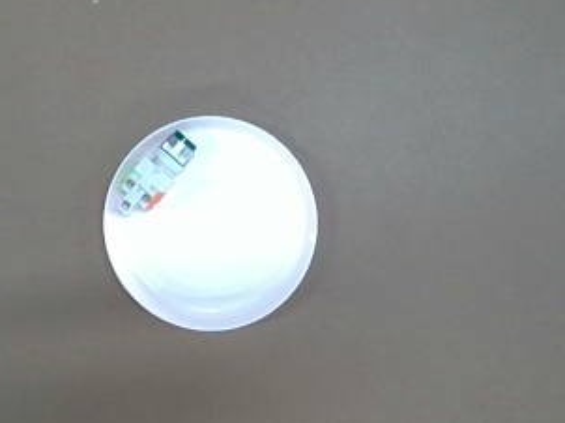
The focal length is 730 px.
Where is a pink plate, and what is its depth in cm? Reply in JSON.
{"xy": [212, 223], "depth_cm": 63.8}
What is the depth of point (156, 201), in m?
0.627
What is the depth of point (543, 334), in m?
0.640
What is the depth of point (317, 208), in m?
0.635
